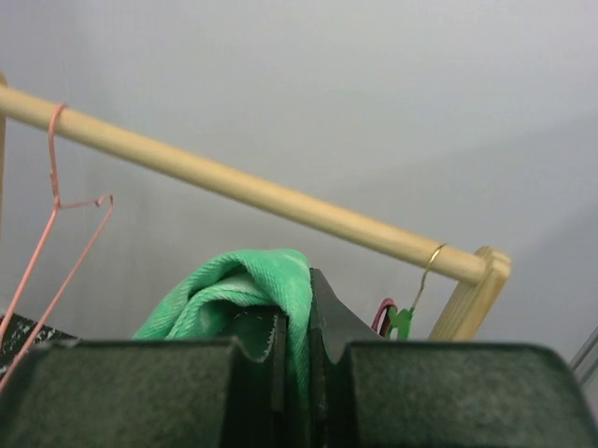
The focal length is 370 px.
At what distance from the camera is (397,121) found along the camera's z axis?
22.02 inches

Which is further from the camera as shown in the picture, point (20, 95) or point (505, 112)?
point (505, 112)

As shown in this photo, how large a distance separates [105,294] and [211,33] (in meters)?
0.56

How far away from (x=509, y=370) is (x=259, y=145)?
59.6 centimetres

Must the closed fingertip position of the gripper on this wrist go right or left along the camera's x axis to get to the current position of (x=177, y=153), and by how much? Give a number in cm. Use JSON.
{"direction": "left", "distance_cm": 11.5}

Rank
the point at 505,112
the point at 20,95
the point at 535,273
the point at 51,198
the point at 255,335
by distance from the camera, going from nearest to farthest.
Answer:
the point at 255,335
the point at 20,95
the point at 505,112
the point at 535,273
the point at 51,198

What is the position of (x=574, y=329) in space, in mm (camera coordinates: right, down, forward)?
(482, 181, 642)

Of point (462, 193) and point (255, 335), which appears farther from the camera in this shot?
point (462, 193)

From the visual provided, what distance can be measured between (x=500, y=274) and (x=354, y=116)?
339mm

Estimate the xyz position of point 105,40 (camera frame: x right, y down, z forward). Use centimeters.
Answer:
(-31.2, -29.6, 57.1)

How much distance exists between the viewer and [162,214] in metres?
0.68

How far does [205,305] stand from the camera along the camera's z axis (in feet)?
0.36

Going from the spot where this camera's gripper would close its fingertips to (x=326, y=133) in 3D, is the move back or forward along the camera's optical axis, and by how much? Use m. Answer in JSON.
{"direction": "forward", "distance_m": 0.431}

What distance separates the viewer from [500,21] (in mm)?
494

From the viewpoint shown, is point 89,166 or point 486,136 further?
point 89,166

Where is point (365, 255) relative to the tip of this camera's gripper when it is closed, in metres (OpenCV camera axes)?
(0.114, 0.029, 0.504)

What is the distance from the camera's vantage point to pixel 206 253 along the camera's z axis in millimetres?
696

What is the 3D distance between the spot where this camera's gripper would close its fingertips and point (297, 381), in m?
0.06

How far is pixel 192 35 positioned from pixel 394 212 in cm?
42.2

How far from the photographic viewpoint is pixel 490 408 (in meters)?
0.03

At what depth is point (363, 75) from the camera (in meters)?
0.54

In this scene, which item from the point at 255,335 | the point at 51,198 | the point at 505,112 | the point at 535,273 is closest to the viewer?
the point at 255,335

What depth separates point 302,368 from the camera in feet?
0.31

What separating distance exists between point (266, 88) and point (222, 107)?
7.9cm

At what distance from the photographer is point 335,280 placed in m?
0.68

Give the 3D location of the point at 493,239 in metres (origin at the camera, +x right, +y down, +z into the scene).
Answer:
(0.318, 0.019, 0.605)

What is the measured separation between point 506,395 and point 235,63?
1.978 feet
